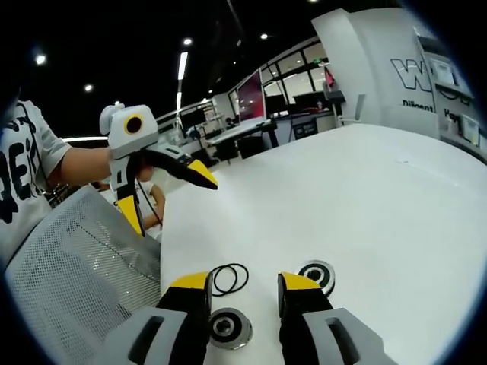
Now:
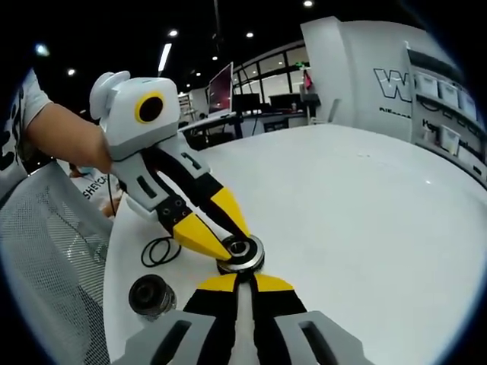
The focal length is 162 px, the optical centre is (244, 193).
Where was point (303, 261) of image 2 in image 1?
[364, 281]
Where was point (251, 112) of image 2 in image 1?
[278, 114]
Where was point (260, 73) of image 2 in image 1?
[280, 73]
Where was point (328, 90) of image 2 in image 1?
[350, 85]
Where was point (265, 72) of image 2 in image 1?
[285, 72]
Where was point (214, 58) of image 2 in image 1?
[234, 62]
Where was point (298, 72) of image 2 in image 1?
[318, 69]
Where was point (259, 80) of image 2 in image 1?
[280, 81]
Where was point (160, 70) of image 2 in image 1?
[180, 79]
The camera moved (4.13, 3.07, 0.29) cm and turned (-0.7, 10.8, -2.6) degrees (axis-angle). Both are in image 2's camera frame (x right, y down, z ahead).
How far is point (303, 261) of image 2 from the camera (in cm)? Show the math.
In image 1: (364, 281)
Lens distortion: too large to triangulate
Depth ≈ 13.2 cm
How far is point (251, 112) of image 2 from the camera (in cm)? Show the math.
In image 1: (278, 114)
Lens distortion: too large to triangulate
Depth ≈ 234.4 cm
